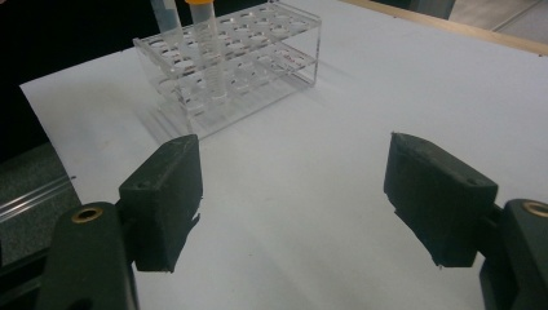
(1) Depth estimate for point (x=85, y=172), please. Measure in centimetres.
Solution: Relative to the camera, point (x=85, y=172) sits at a depth of 23.5 centimetres.
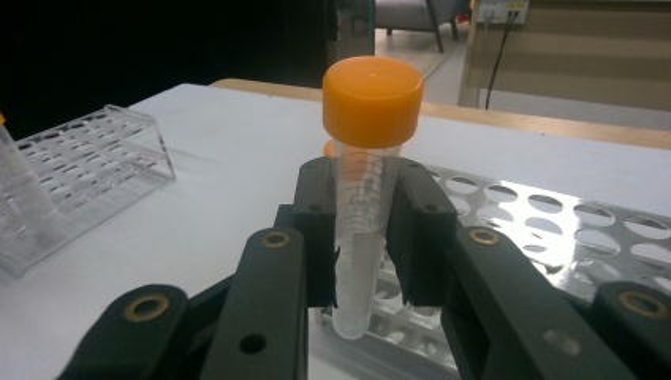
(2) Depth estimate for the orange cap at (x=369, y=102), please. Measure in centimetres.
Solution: Relative to the camera, the orange cap at (x=369, y=102) sits at a depth of 5.9 centimetres.
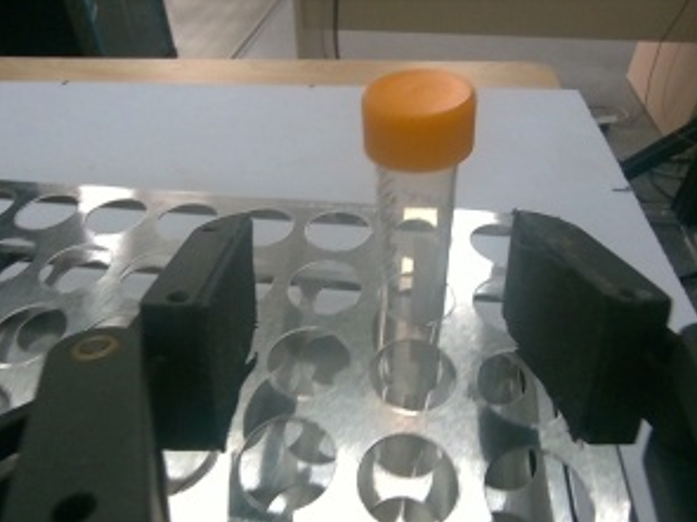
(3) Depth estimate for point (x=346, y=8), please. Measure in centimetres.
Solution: Relative to the camera, point (x=346, y=8) sits at a depth of 142.0 centimetres.
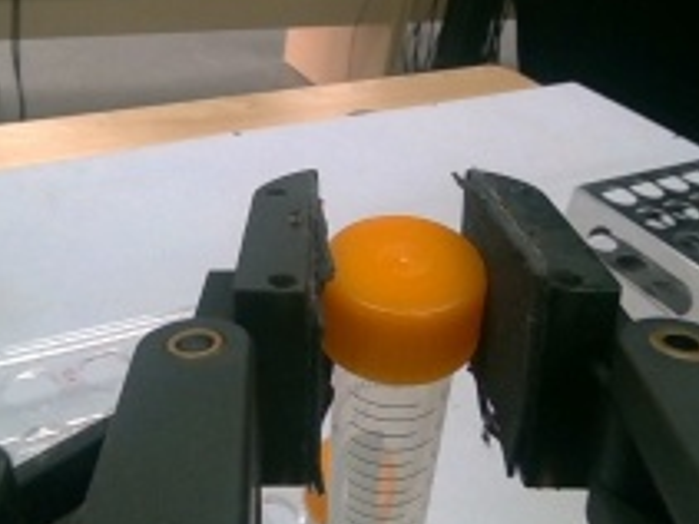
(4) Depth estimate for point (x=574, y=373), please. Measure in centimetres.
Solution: Relative to the camera, point (x=574, y=373) sits at a depth of 8.1 centimetres.
